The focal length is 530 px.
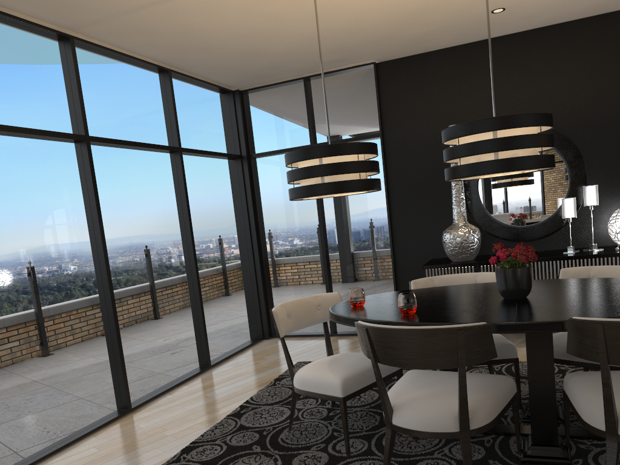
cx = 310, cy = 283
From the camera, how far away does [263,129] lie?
578cm

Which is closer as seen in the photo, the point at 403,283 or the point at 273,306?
the point at 403,283

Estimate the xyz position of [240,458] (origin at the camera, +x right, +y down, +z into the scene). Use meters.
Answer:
(-0.39, 0.98, 3.00)

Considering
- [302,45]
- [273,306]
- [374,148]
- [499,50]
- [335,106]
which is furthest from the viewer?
[273,306]

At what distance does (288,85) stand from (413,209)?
1.85 metres

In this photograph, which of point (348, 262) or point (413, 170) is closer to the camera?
point (413, 170)

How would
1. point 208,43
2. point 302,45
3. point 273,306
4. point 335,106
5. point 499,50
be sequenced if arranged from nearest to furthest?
point 208,43, point 302,45, point 499,50, point 335,106, point 273,306

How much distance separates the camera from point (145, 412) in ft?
13.1

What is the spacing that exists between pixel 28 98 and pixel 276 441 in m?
2.67

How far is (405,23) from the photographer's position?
423 centimetres

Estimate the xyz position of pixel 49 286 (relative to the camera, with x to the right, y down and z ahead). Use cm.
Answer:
(-170, 2, 349)

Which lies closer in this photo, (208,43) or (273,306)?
(208,43)

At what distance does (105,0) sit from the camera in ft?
10.6

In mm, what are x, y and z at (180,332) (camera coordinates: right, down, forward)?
(-1145, 434, 4735)

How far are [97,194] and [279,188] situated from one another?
235 centimetres

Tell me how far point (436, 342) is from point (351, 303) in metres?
0.90

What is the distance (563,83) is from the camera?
4.70 metres

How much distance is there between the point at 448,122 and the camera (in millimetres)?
5094

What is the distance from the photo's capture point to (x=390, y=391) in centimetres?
264

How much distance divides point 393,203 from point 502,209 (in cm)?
104

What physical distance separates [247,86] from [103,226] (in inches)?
98.1

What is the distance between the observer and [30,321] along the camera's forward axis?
334 cm

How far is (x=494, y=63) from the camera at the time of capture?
487 centimetres
